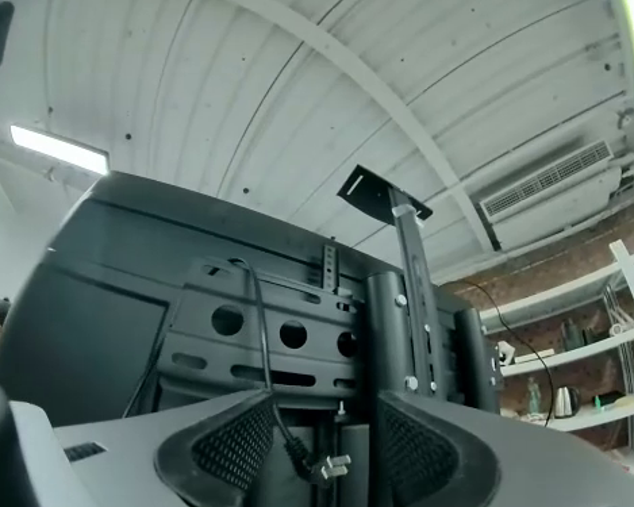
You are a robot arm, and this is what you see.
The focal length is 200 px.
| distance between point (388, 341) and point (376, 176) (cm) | 41.7 |
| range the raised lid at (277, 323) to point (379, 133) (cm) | not in frame |
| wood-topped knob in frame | no |
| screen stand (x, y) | (387, 322) |
